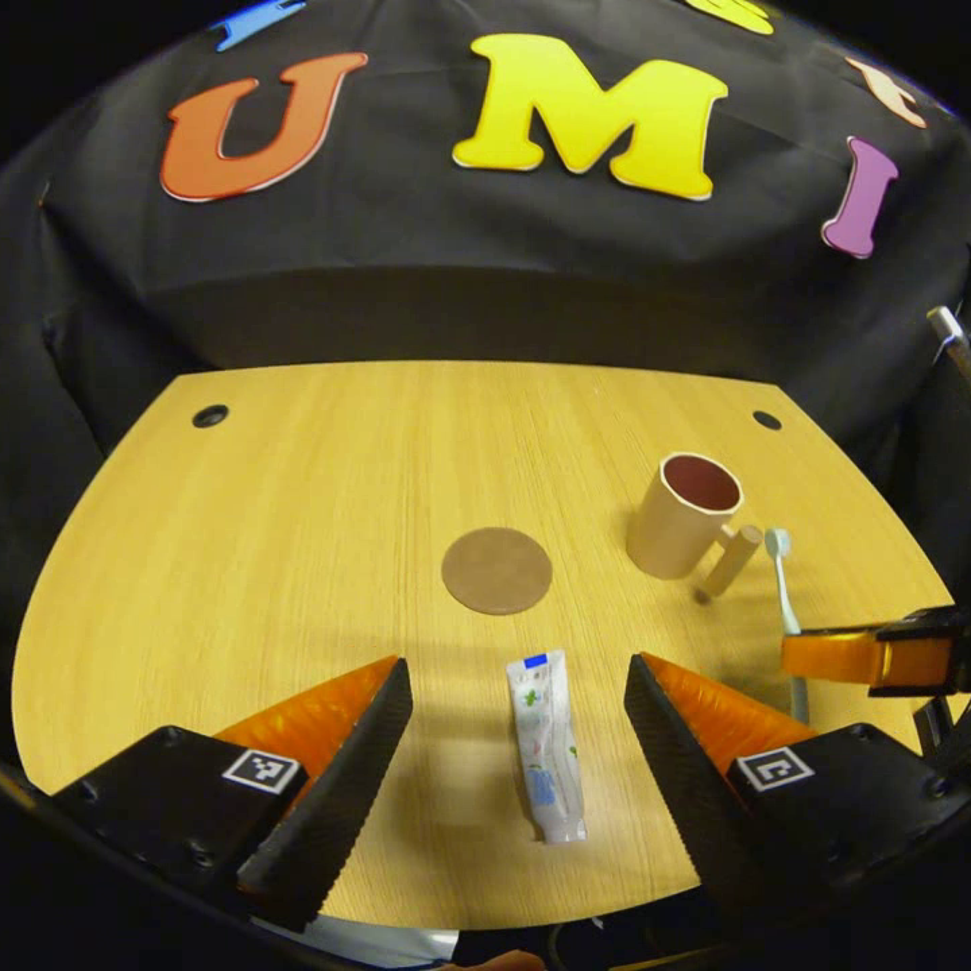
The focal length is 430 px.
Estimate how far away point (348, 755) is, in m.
0.081
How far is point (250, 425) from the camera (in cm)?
45.8
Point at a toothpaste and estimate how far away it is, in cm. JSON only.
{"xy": [554, 817], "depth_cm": 18.6}
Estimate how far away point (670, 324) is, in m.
0.619
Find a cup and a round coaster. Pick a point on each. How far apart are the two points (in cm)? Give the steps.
Cup: pixel (668, 548), depth ~ 32.7 cm
Round coaster: pixel (494, 561), depth ~ 35.1 cm
Difference in the image plane ~ 14.0 cm
Depth difference = 35.1 - 32.7 = 2.4 cm
Straight-line distance = sqrt(difference in the image plane**2 + depth difference**2) = sqrt(14.0**2 + 2.4**2) = 14.2 cm
